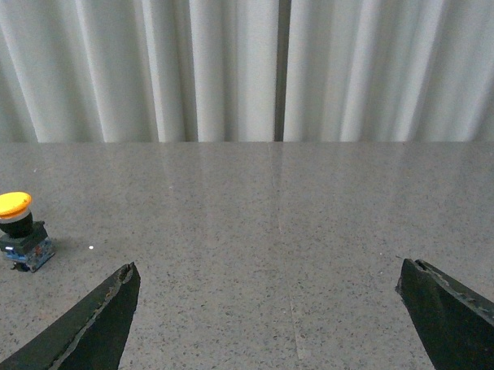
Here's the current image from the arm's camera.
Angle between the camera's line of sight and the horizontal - 28°
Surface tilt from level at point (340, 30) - 87°
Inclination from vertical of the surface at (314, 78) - 0°
